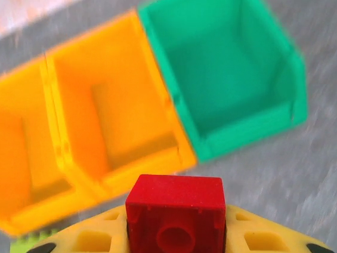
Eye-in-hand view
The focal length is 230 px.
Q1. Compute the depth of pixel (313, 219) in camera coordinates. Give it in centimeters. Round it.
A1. 23 centimeters

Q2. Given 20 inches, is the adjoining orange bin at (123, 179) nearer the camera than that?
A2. yes

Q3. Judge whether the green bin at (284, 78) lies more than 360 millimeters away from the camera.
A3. no

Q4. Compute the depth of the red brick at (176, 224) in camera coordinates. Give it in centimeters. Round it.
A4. 7 centimeters

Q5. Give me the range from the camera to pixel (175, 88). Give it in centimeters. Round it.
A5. 22 centimeters

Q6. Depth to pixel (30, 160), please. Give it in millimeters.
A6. 338 millimeters

